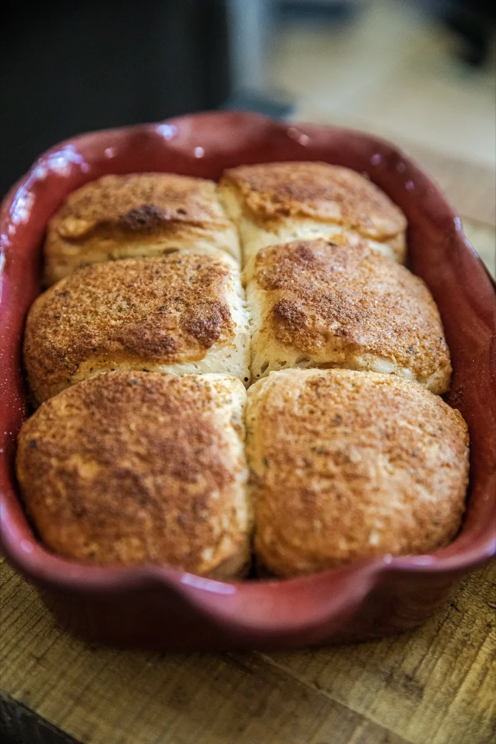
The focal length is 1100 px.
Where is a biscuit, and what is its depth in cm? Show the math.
Pixel: (141, 472)
Opposite edges: (18, 450), (244, 490)
Apparent size = sqrt((244 - 18)^2 + (490 - 450)^2) = 230 px
Real size ≈ 9.0 cm
Distance from the camera = focal length * real size / apparent size = 1100 * 9.0 / 230 = 43.0 cm
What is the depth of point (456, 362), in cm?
51.2
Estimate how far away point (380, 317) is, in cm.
49.9
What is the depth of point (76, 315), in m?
0.506
